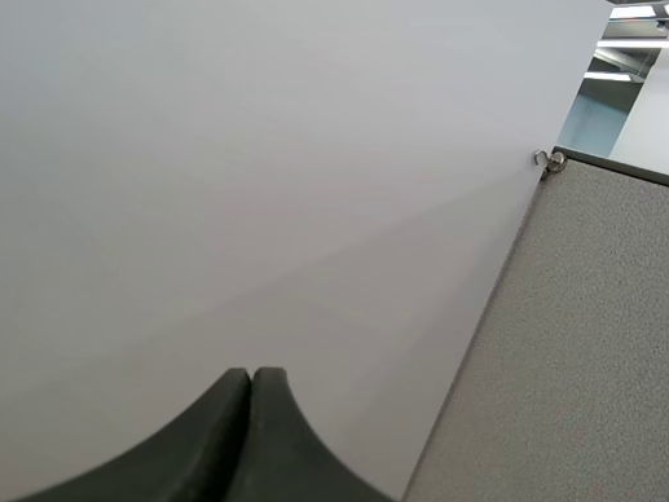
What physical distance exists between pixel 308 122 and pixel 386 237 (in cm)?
14.3

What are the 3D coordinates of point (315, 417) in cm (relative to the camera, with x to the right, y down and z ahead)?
(-2.3, 19.2, 57.8)

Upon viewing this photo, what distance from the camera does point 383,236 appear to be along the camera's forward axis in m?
0.51

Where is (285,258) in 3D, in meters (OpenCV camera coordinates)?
(-0.048, 0.007, 0.488)

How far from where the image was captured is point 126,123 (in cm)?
39.7

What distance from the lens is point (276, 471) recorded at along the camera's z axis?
0.215ft

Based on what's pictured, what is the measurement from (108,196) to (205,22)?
6.43 inches

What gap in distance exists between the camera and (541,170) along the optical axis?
53.2cm

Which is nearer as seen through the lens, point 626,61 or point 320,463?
point 320,463

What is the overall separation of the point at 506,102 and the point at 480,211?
0.11 meters

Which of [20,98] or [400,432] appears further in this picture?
[400,432]

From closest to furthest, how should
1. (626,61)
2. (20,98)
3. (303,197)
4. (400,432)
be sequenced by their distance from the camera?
1. (20,98)
2. (303,197)
3. (400,432)
4. (626,61)

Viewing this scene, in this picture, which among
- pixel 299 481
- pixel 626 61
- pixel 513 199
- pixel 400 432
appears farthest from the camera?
pixel 626 61

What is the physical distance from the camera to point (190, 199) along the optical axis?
0.44 meters

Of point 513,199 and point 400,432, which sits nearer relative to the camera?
point 513,199

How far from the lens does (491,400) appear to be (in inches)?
22.22

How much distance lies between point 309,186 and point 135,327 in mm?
215

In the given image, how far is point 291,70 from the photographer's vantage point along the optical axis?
1.372ft

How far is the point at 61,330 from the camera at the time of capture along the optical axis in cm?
45.2

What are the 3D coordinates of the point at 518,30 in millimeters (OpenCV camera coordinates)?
(167, -201, 461)

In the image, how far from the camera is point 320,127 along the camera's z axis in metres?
0.45

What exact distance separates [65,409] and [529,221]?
1.706ft

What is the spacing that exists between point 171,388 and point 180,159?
9.43 inches
